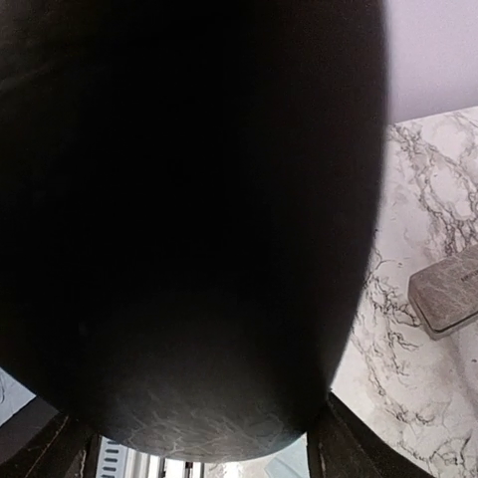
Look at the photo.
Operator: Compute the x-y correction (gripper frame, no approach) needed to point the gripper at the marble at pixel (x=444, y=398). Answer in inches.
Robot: right: 9 in, down: 6 in
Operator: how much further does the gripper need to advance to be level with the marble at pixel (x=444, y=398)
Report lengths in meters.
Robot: 0.08 m
